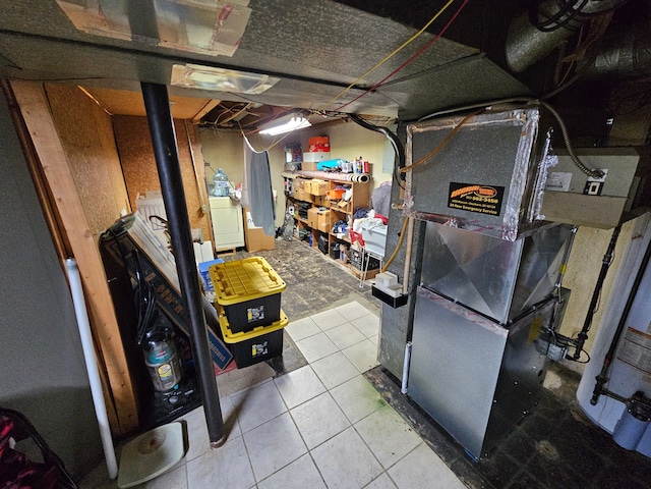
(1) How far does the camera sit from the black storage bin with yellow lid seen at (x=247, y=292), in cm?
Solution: around 217.2 centimetres
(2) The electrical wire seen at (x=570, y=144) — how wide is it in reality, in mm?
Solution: around 22 millimetres
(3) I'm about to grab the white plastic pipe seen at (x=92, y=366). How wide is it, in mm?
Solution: around 51 millimetres
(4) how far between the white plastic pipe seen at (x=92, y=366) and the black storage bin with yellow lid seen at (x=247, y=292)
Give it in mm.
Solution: around 927 millimetres
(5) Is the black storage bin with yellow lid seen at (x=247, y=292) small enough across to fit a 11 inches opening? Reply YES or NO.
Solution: NO
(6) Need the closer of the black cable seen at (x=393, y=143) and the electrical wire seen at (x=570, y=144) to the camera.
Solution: the electrical wire
